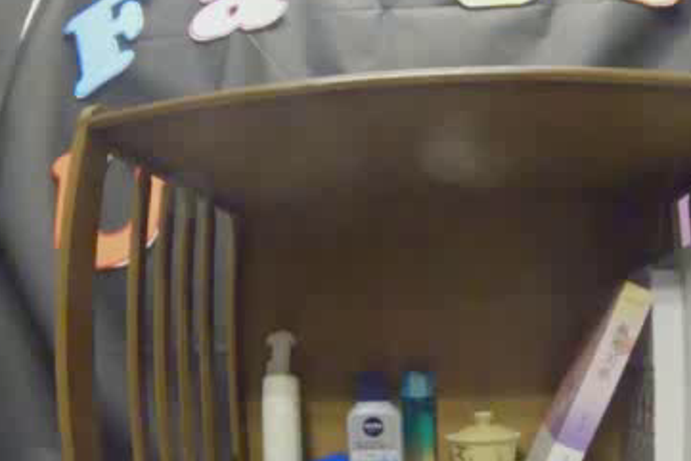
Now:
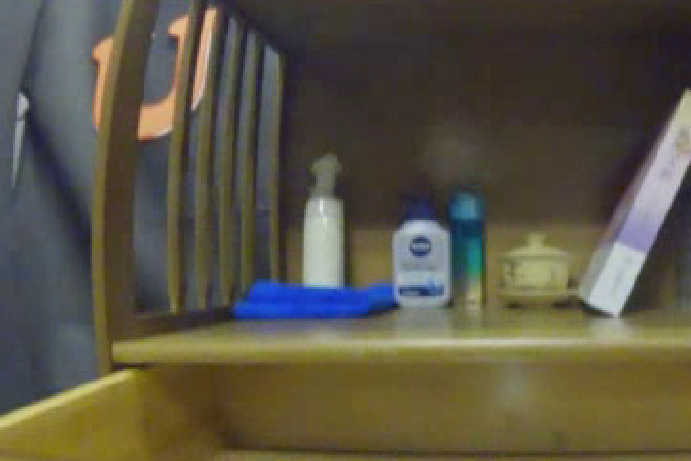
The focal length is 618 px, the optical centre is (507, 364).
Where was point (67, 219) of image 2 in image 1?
[31, 338]
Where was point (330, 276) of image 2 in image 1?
[289, 459]
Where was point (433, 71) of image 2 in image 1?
[381, 236]
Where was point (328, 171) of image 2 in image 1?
[282, 345]
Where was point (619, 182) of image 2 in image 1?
[560, 366]
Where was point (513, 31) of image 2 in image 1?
[460, 196]
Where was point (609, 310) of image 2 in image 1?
out of view
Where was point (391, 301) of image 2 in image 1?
out of view
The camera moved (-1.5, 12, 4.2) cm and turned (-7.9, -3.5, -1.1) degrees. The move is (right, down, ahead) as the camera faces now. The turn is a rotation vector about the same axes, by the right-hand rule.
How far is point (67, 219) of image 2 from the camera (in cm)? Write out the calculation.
In image 1: (31, 338)
Lens distortion: too large to triangulate
Depth ≈ 92.4 cm
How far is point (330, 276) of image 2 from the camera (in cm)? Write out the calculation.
In image 1: (289, 459)
Lens distortion: too large to triangulate
Depth ≈ 63.1 cm
